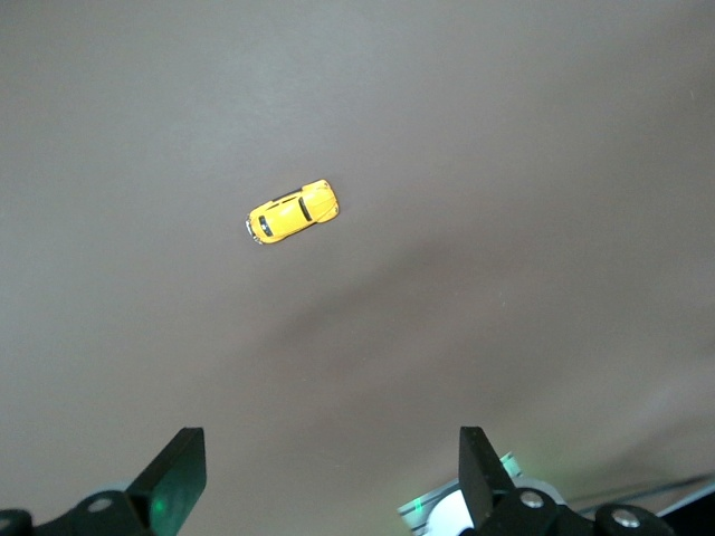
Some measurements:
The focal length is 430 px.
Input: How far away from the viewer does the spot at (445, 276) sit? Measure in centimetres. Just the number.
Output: 56.9
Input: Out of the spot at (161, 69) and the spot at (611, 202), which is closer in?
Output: spot at (161, 69)
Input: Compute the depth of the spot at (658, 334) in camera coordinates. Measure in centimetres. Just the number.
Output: 62.4
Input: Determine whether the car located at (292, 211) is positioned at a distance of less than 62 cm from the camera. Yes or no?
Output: Yes.
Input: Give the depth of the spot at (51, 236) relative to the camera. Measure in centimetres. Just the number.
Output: 51.0
